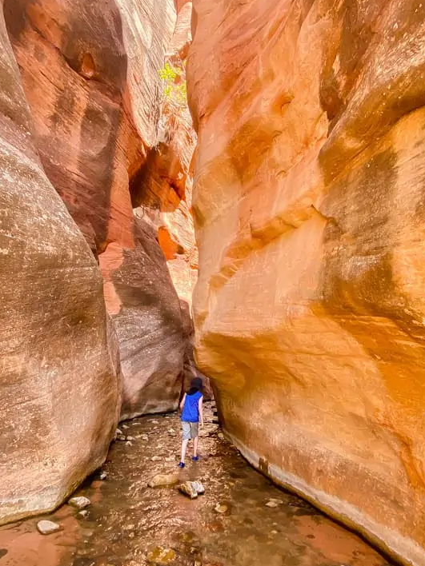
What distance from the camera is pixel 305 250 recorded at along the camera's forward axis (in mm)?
3974

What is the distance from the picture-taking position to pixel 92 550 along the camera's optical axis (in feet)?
10.3

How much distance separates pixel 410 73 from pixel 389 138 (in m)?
0.45

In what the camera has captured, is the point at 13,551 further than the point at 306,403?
No

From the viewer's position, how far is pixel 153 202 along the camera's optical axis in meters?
12.5

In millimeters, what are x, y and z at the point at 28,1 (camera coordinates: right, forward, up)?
(-3376, 6825, 5131)

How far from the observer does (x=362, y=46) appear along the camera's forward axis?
344 cm

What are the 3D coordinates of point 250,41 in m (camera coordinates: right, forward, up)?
(0.50, 5.38, 3.33)

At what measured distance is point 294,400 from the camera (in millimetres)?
4645

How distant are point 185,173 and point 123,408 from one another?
928 centimetres

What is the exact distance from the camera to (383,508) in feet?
10.8

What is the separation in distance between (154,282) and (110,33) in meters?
5.79

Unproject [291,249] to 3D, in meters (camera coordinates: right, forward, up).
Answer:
(0.86, 4.26, 0.36)

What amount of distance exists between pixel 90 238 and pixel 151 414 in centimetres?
422

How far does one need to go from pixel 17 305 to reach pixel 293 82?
3837 mm

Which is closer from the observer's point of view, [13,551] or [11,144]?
[13,551]

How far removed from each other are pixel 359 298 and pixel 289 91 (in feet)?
8.74

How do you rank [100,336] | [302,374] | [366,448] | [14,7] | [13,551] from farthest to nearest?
[14,7] → [100,336] → [302,374] → [366,448] → [13,551]

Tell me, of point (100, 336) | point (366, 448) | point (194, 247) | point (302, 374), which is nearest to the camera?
point (366, 448)

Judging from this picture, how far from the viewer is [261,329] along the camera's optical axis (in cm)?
457

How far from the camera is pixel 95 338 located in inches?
197

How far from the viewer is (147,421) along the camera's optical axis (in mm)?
7982

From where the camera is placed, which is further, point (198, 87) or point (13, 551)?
point (198, 87)
